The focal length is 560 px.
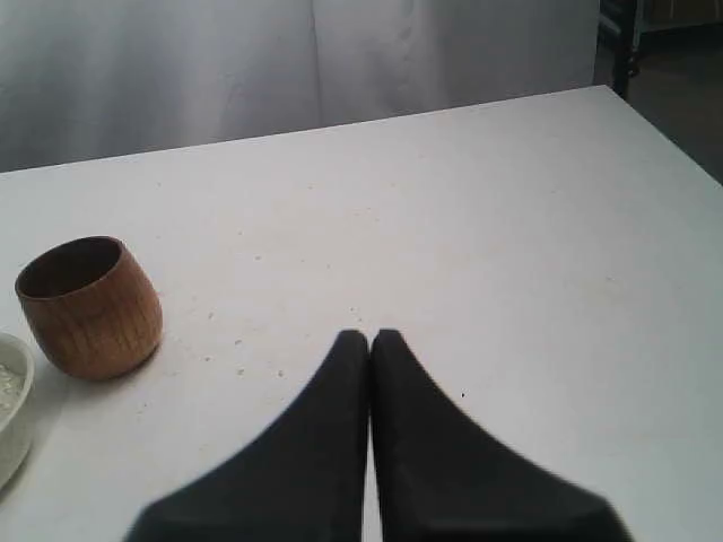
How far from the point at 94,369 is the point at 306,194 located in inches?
10.25

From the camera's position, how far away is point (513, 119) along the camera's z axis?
0.64 meters

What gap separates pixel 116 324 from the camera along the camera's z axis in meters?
0.35

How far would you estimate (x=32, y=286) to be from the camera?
35.6 centimetres

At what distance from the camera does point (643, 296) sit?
1.242 feet

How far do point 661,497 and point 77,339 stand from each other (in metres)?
0.33

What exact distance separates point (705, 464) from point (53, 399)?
1.229ft

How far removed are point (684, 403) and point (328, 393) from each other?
284 millimetres

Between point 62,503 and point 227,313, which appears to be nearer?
point 62,503

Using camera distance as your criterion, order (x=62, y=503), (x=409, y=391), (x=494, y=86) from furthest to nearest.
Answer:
(x=494, y=86) > (x=62, y=503) > (x=409, y=391)

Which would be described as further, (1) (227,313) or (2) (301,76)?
(2) (301,76)

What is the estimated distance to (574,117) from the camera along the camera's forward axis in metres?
0.62

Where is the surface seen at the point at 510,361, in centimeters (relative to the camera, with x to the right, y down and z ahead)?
(9.2, 7.0, 34.5)

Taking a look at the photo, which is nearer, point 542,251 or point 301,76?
point 542,251

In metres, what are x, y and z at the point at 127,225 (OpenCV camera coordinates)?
(-0.223, -0.022, 0.533)

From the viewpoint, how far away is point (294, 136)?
66.9cm

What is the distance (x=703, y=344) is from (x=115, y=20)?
849 mm

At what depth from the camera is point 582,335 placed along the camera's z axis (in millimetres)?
356

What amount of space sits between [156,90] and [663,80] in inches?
90.05

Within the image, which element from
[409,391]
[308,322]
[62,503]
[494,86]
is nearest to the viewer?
[409,391]

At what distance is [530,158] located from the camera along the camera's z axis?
1.825ft

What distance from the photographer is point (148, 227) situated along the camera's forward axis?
526 mm

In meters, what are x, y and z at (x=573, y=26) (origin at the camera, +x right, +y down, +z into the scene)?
(0.283, -0.296, 0.750)
